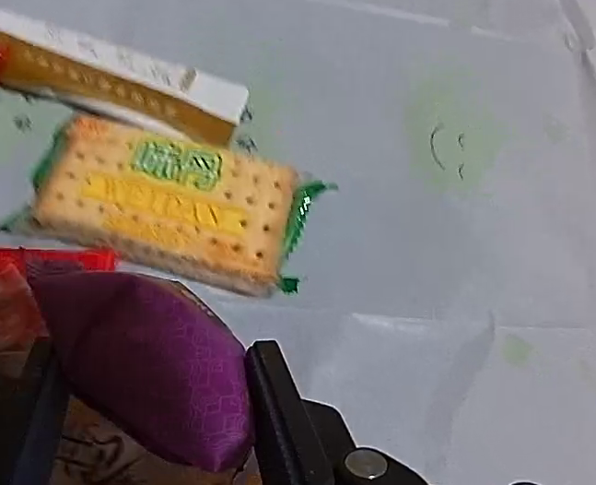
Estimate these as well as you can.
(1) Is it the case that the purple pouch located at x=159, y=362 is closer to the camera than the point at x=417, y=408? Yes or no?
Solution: yes
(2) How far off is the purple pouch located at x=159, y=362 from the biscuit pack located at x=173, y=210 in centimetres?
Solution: 9.5
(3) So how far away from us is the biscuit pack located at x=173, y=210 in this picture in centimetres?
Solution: 18.8
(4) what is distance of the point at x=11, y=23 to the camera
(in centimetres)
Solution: 21.8
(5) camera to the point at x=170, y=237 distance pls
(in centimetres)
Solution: 18.3
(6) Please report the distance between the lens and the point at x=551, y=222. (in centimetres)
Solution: 23.8
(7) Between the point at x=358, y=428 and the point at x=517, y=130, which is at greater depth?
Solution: point at x=517, y=130
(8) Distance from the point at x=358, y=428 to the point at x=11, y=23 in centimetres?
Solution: 22.2
